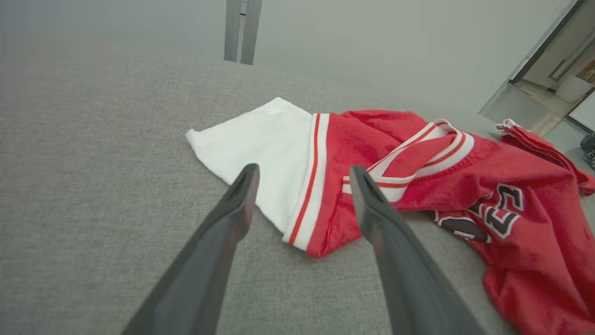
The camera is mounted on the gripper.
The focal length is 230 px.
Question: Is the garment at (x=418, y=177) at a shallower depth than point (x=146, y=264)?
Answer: Nope

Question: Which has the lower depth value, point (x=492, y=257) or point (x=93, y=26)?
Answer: Point (x=492, y=257)

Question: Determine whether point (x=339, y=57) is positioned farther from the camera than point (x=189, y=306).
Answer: Yep

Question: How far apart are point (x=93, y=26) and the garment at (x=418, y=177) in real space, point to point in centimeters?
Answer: 73.5cm

